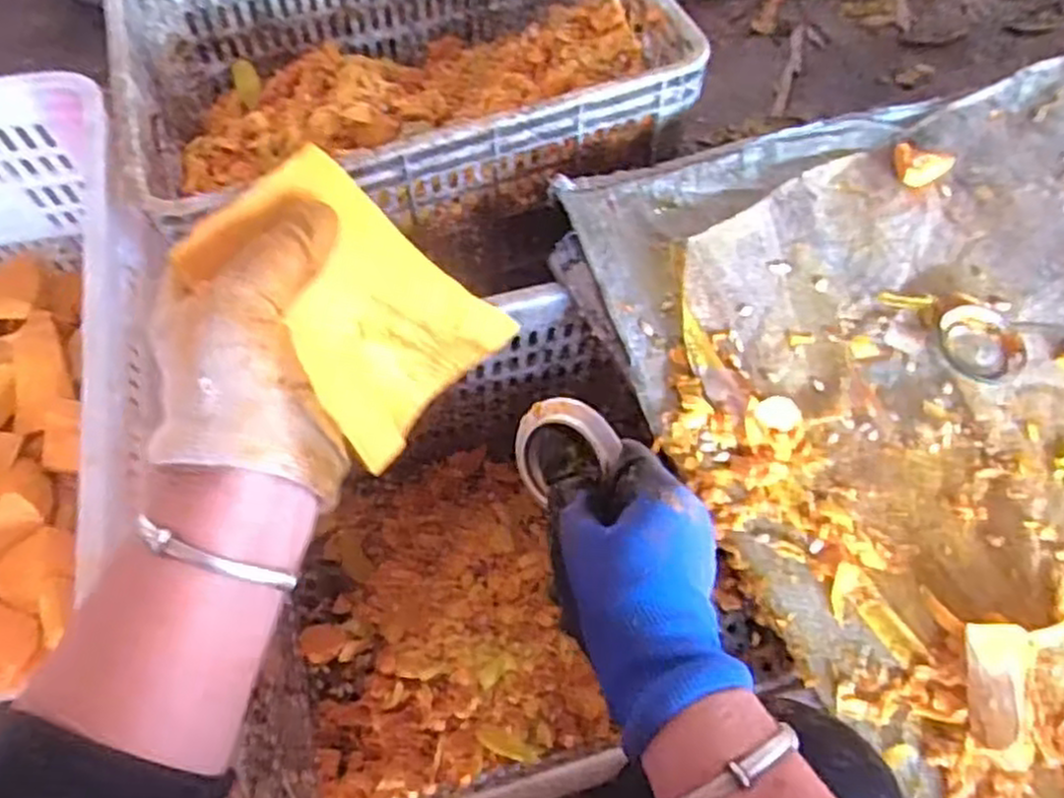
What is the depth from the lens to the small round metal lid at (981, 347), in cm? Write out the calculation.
Opposite edges: (939, 345), (1023, 345)
Real span across the view: about 6.5 cm
Apparent span = 1023 - 939 = 84 px
Focal length: about 750 px
Depth = focal length * real span / apparent span = 750 * 6.5 / 84 = 58.0 cm
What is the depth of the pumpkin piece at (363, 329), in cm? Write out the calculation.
Opposite edges: (192, 228), (406, 443)
Real span across the view: about 13.2 cm
Apparent span = sqrt((406 - 192)^2 + (443 - 228)^2) = 303 px
Depth = focal length * real span / apparent span = 750 * 13.2 / 303 = 32.7 cm
